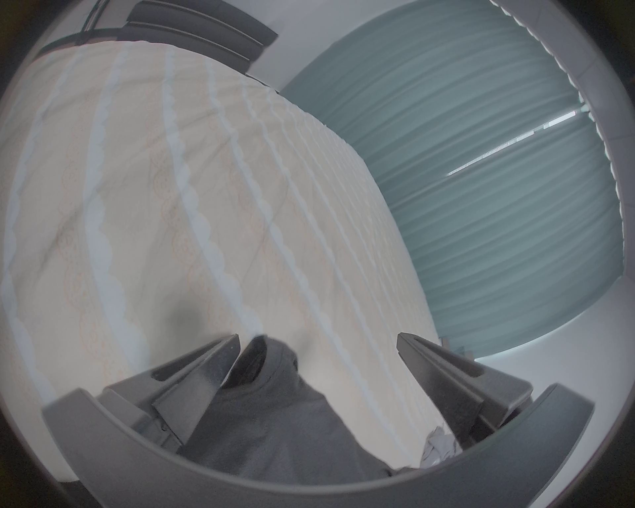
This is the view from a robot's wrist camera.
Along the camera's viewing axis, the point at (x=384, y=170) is 119.3 centimeters out.
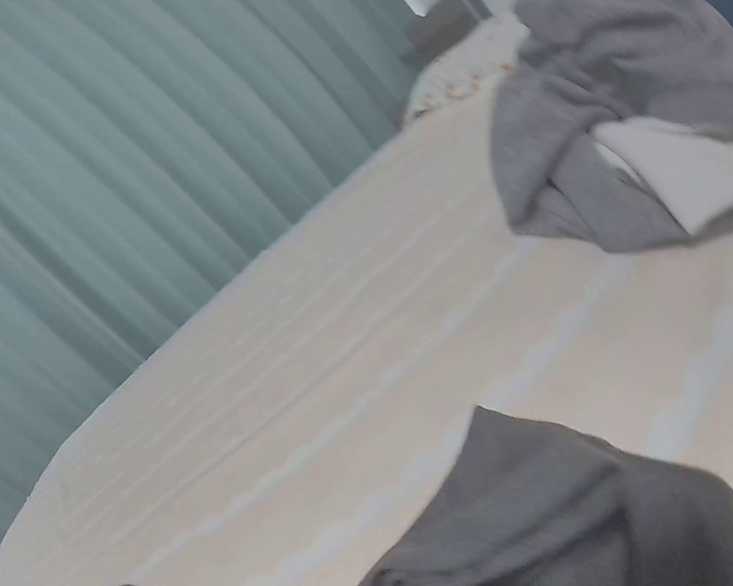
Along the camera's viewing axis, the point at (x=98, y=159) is 106.3 centimeters out.
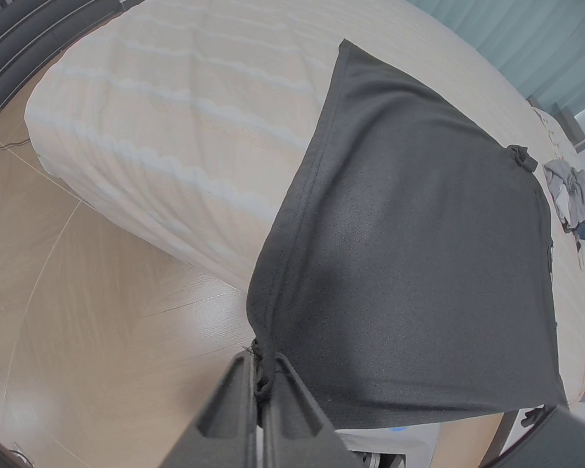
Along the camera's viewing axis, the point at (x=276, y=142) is 19.2 centimeters out.
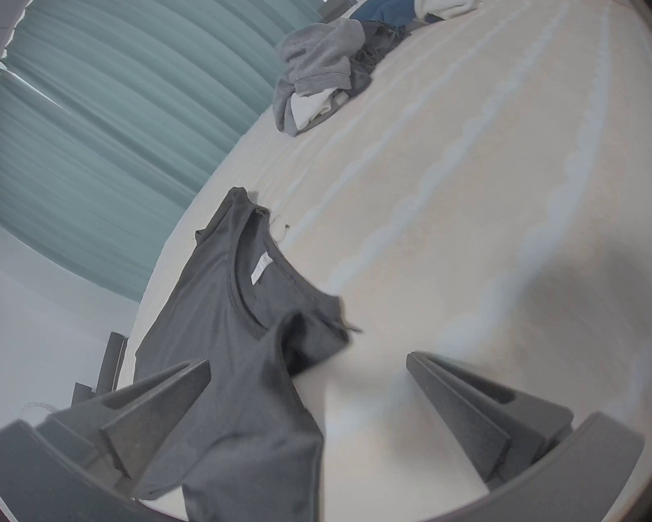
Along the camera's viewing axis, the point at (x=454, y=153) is 12.1 centimeters out.
